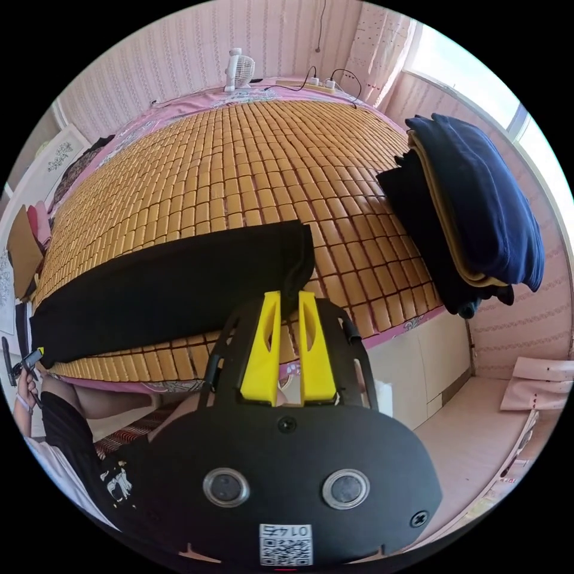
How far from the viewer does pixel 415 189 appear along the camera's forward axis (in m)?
0.164

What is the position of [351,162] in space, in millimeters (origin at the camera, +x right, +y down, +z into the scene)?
(121, -251, 252)

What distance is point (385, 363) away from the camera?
26.42 inches

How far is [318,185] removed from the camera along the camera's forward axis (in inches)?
8.92

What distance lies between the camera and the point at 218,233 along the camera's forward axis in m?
0.192

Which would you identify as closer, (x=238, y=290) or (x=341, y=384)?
(x=341, y=384)

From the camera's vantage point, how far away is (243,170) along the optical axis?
0.233 meters

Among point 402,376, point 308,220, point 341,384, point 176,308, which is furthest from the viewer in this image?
point 402,376

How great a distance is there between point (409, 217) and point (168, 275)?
332 mm

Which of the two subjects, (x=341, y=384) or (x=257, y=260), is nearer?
(x=341, y=384)

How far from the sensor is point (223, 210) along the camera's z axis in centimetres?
20.9

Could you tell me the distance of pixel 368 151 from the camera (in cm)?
27.8

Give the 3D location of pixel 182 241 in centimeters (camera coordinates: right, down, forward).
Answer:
(-13.8, -6.7, 18.6)

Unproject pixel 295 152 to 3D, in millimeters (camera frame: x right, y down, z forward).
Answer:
(13, -265, 253)

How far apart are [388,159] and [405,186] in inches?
7.99

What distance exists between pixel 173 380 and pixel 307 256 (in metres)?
0.219

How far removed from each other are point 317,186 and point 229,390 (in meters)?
0.272

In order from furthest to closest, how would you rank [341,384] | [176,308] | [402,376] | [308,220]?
[402,376], [308,220], [176,308], [341,384]

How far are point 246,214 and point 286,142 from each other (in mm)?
221

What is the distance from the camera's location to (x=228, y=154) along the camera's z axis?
0.819 ft

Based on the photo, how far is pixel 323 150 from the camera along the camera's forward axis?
0.259 meters

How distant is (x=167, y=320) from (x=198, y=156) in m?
0.334

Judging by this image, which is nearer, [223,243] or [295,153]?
[223,243]
